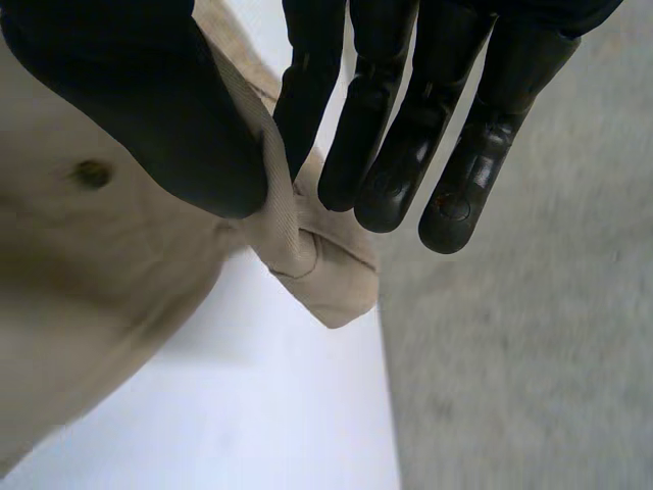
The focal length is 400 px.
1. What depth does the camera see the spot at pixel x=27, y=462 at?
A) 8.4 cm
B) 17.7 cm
B)
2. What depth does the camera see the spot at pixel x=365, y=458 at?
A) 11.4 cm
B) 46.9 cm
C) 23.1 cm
B)
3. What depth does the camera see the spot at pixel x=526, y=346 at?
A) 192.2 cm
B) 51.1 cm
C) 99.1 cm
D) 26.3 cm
B)
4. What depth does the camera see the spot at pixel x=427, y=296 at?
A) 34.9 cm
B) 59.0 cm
B)
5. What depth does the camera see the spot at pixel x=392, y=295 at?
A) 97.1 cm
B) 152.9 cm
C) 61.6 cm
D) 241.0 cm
C)
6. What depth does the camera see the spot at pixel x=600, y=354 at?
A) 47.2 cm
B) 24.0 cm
A)
